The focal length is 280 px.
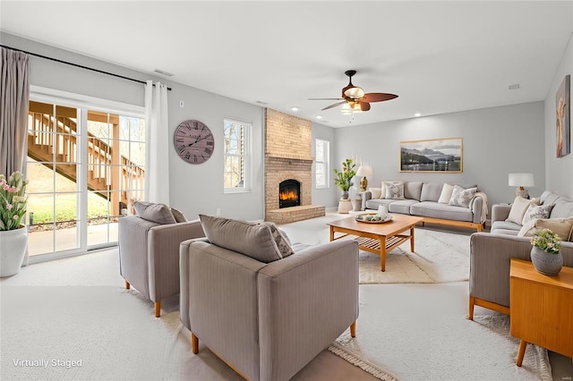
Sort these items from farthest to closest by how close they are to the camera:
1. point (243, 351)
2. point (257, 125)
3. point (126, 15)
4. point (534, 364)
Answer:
point (257, 125), point (126, 15), point (534, 364), point (243, 351)

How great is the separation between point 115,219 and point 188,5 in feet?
10.2

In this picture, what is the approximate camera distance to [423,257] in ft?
11.9

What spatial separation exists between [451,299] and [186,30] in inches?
144

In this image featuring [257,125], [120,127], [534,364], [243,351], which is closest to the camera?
[243,351]

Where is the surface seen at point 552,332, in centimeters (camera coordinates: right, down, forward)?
(144, 77, 150)

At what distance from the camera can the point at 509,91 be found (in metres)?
4.82

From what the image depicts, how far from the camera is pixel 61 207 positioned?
3611 mm

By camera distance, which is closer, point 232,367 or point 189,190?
point 232,367

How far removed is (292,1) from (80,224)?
12.3 feet

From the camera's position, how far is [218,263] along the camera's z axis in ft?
4.74

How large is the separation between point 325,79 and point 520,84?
3.15 m

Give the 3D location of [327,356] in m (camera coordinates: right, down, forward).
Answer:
(0.24, 0.99, 1.65)

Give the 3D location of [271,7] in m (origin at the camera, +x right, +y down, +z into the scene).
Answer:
(-0.13, -1.64, 2.49)

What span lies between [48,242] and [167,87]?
8.99 feet

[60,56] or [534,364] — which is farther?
[60,56]

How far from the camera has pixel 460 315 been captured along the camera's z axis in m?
2.15

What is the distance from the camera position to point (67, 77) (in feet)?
11.4

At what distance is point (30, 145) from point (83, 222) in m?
1.12

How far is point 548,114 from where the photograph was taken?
4789 millimetres

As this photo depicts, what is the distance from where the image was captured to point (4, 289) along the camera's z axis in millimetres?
2605

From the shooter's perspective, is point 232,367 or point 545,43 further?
point 545,43

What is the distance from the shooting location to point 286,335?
1.26 meters
